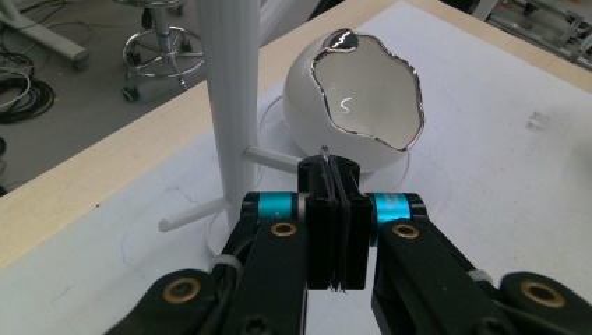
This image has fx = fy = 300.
Prompt: Give the pixel coordinates of the eggshell bowl. If it isn't there, say "None".
Response: <363, 105>

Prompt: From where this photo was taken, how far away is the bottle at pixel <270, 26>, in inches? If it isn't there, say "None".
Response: None

